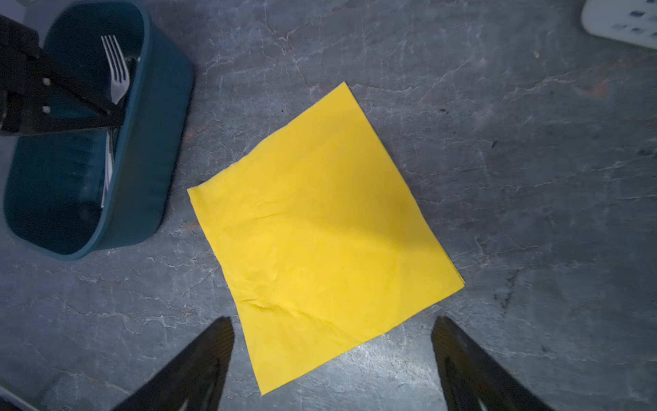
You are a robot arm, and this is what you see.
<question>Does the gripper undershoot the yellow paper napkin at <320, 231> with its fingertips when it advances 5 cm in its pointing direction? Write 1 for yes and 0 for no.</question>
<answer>1</answer>
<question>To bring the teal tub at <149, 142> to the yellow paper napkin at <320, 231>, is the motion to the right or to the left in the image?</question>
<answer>Right.</answer>
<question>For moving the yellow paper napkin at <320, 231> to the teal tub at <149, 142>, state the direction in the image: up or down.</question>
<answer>Up.</answer>
